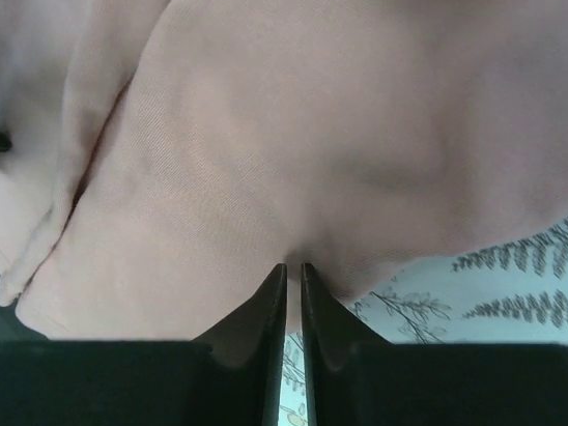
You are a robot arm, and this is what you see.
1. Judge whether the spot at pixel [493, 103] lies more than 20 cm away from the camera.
no
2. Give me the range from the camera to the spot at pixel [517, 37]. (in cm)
around 8.9 cm
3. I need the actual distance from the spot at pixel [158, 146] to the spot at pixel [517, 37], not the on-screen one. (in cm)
around 11.8 cm
